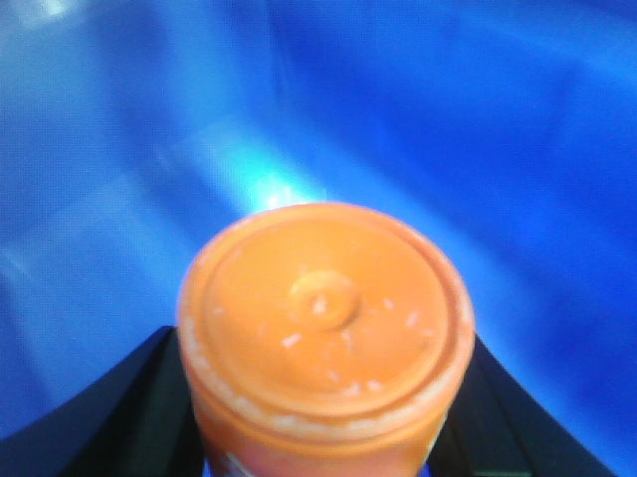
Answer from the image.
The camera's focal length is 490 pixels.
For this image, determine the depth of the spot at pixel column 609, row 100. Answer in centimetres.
21.8 cm.
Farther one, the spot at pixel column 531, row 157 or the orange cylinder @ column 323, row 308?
The spot at pixel column 531, row 157.
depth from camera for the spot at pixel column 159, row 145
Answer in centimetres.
39.4 cm.
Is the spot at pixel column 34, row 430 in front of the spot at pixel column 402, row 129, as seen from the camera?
Yes.
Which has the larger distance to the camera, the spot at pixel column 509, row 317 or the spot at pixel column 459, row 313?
The spot at pixel column 509, row 317.
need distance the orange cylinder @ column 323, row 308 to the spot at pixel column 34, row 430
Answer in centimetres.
4.5 cm.
